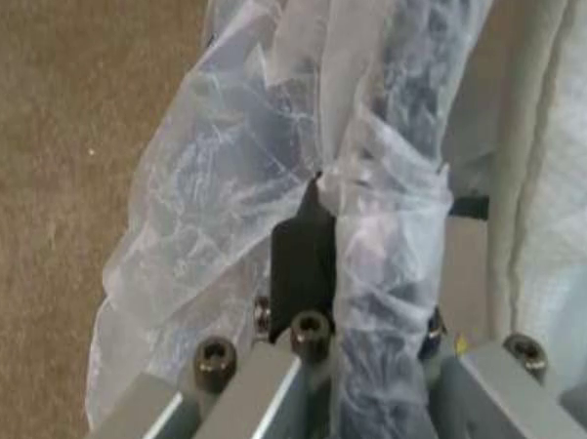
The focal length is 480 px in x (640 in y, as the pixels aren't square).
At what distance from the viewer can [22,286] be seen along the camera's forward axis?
427mm

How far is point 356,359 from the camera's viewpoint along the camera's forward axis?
88mm

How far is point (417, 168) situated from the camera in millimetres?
86

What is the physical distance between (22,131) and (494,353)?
0.523 meters

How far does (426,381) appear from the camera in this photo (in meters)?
0.095

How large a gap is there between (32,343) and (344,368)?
0.401m

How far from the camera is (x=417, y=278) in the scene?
0.088 metres

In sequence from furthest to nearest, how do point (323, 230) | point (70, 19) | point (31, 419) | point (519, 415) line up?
point (70, 19) → point (31, 419) → point (323, 230) → point (519, 415)

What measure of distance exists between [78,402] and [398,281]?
1.259 ft

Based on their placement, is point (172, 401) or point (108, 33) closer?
point (172, 401)

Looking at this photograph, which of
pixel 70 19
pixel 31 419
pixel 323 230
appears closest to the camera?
pixel 323 230

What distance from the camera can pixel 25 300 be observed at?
0.423m

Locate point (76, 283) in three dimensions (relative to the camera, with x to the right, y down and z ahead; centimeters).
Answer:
(-20.1, 4.4, 43.9)

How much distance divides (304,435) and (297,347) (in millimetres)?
13

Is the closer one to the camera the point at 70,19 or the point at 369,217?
the point at 369,217

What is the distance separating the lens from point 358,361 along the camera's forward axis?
88 mm

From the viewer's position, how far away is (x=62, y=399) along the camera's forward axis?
1.299ft

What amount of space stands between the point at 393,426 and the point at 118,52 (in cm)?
55.8

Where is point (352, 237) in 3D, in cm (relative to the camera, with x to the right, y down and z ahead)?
(1.1, 0.2, 8.9)

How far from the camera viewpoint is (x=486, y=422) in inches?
3.26

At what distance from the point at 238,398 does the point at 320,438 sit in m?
0.023

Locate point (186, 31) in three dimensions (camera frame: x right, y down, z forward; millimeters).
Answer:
(-136, -180, 603)

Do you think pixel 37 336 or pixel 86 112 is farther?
pixel 86 112
